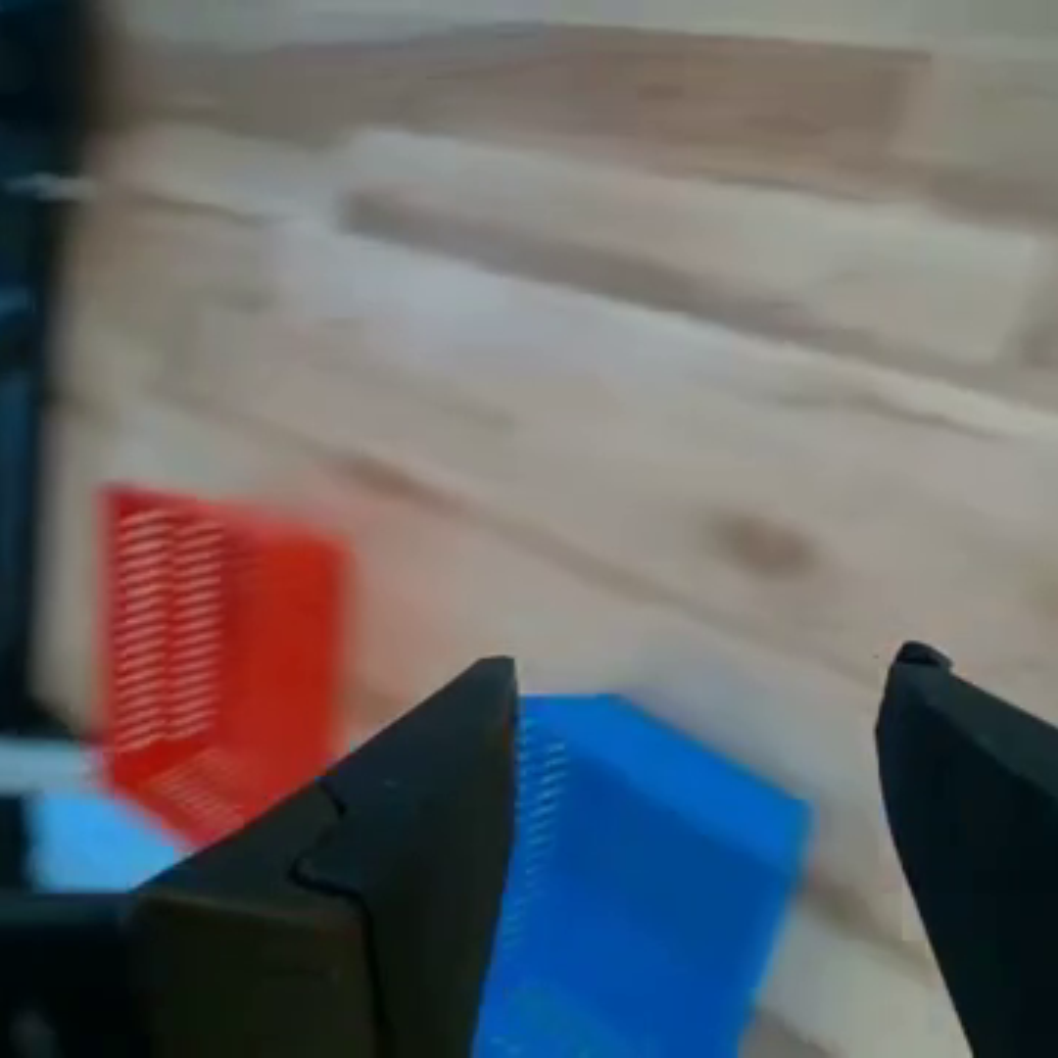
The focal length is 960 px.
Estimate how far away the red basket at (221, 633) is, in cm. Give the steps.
True span: about 11.5 cm
Opposite edges: (104, 665), (339, 665)
Span in the image = 339 - 104 = 235 px
Distance = focal length * true span / span in the image = 960 * 11.5 / 235 = 47.0 cm
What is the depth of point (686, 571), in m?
0.330
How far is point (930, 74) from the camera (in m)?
0.269
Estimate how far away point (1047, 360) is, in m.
0.259
